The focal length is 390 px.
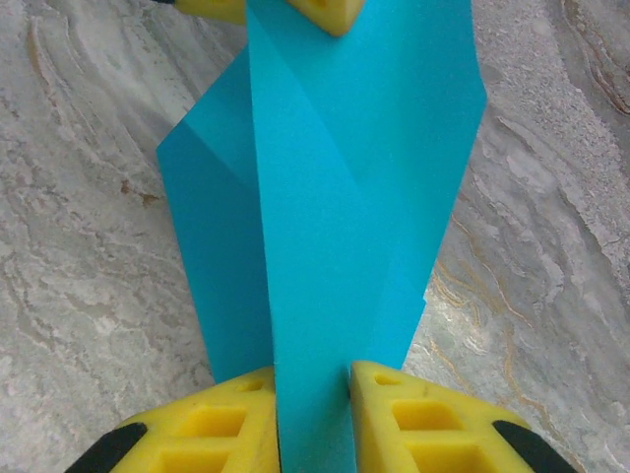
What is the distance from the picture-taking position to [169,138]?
0.407ft

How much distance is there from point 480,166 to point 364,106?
3.29 inches

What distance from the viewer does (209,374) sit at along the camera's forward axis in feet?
0.343

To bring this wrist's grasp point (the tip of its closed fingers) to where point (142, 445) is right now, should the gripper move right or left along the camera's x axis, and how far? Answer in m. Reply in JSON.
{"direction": "left", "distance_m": 0.028}

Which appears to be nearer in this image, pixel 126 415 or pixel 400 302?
pixel 126 415

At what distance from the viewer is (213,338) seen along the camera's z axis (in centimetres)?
10.7

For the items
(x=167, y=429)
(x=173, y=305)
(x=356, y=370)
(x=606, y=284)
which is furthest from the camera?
(x=606, y=284)

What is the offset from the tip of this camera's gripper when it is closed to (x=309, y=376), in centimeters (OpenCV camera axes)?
(-0.3, -0.5, -1.1)

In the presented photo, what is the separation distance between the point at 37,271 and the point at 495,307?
142mm

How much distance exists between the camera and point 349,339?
0.092 metres

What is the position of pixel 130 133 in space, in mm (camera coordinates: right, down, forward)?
(-60, -33, 123)

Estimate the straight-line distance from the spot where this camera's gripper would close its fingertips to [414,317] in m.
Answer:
0.044

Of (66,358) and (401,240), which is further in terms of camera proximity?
(401,240)

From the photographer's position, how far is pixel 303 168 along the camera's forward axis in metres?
0.079

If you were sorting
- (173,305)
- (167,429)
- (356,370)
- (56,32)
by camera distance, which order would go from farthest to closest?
(56,32) → (173,305) → (356,370) → (167,429)

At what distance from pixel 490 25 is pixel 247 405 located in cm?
20.5

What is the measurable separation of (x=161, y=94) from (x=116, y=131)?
0.067ft

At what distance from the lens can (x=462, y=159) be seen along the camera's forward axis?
142 mm

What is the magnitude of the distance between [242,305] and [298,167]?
49 millimetres

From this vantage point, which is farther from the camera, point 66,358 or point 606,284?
point 606,284

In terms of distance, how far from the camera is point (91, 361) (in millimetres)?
99

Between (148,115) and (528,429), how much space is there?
132 mm

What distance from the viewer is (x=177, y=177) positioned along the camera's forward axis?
0.393 ft

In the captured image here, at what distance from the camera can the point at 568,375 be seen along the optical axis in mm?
132

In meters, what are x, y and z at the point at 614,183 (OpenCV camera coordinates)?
(0.134, -0.024, 0.171)

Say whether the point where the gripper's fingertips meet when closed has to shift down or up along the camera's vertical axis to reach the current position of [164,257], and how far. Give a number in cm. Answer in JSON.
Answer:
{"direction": "up", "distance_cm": 2.9}

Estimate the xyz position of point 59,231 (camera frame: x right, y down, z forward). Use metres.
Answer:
(-0.073, -0.002, 0.108)
